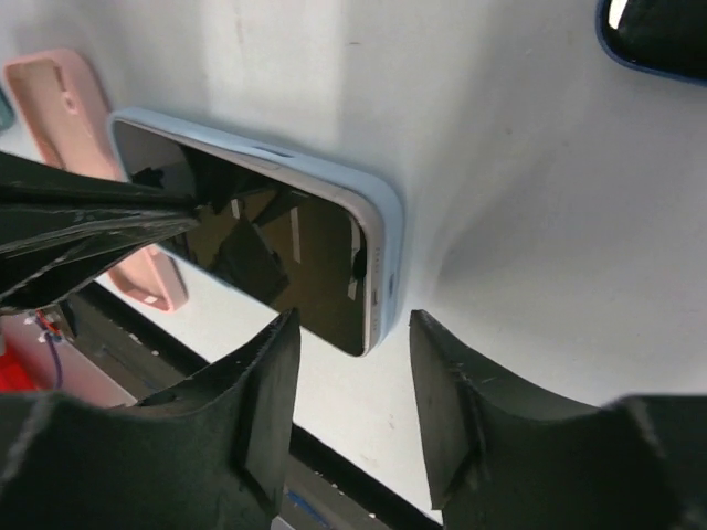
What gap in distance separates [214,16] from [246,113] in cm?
3.3

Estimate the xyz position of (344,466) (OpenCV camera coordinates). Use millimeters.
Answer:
(-9, 129, 278)

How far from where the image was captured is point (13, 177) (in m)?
0.139

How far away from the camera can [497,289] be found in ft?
0.458

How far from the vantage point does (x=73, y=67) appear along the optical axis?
199 millimetres

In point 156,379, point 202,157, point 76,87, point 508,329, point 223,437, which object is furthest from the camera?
point 156,379

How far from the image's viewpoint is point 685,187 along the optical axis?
0.097 meters

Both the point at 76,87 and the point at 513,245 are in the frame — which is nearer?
the point at 513,245

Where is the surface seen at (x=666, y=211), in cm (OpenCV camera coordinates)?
(7.3, -1.3, 10.1)

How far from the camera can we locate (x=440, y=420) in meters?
0.094

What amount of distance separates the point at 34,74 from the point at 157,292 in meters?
0.137

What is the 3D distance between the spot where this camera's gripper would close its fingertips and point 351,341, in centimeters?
2.6

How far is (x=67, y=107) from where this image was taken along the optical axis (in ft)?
0.741

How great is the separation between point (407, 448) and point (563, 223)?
149mm

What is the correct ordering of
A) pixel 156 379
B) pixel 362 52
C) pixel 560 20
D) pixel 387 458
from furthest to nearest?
pixel 156 379
pixel 387 458
pixel 362 52
pixel 560 20

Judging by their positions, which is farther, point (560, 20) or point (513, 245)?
point (513, 245)

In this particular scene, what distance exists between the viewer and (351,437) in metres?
0.245

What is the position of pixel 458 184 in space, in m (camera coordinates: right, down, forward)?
(0.030, -0.025, 0.128)

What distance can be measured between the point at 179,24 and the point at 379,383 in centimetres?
16.9

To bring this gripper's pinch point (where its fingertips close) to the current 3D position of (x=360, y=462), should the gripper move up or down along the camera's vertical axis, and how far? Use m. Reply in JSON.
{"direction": "down", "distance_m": 0.098}

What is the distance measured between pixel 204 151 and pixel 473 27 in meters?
0.109

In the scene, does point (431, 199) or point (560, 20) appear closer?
point (560, 20)

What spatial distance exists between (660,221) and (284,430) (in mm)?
110

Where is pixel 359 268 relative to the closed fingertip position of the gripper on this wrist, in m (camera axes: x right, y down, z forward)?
(0.002, -0.016, -0.001)

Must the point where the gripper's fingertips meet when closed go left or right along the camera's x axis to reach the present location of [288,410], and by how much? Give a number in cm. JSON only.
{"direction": "left", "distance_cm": 1.9}

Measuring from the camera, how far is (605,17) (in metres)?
0.085

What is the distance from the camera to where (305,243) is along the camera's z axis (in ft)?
0.518
